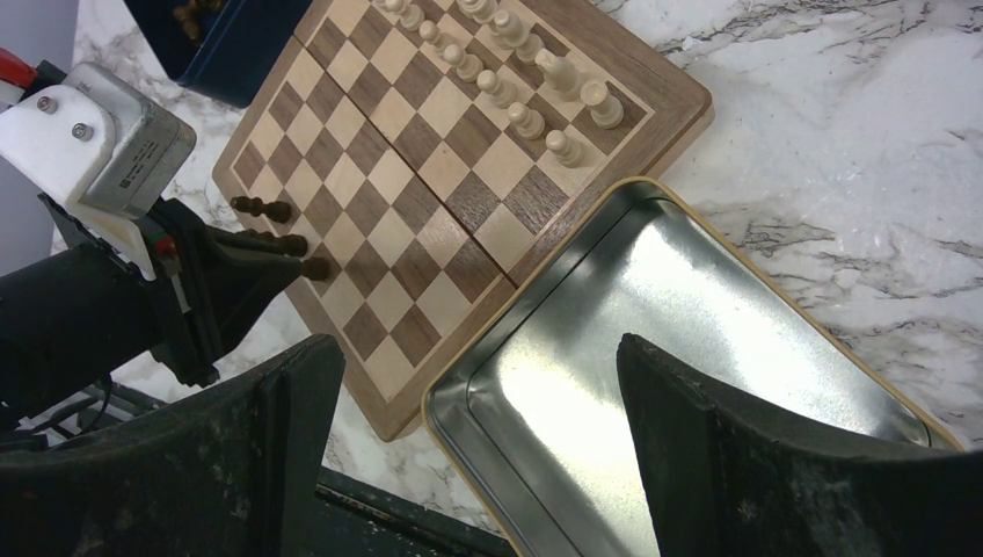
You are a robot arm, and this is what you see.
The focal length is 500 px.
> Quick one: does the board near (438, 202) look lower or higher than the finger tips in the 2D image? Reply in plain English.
In the 2D image, the board near (438, 202) appears higher than the finger tips.
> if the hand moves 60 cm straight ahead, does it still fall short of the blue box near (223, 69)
no
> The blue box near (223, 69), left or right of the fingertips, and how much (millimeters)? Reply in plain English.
In the left-right direction, the blue box near (223, 69) is displaced from the claw by 219 mm to the left.
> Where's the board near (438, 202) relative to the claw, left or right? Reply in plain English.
Measured against the claw, the board near (438, 202) lies left.
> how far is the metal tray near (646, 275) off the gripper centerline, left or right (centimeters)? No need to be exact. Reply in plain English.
The horizontal offset in the image from the tool tip to the metal tray near (646, 275) is 9 cm to the right.
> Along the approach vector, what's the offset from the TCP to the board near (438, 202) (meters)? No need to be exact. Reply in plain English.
The approach-axis offset between the TCP and the board near (438, 202) is 0.17 m.
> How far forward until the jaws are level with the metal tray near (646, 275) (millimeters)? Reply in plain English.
In the gripper's forward direction, the gap from the tips to the metal tray near (646, 275) measures 103 mm.
